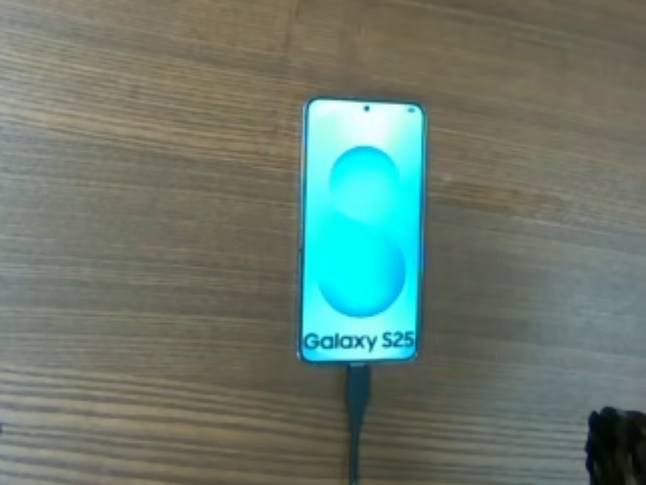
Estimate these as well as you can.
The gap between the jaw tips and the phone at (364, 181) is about 0.270 metres.
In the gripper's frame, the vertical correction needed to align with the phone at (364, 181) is 0.071 metres down.
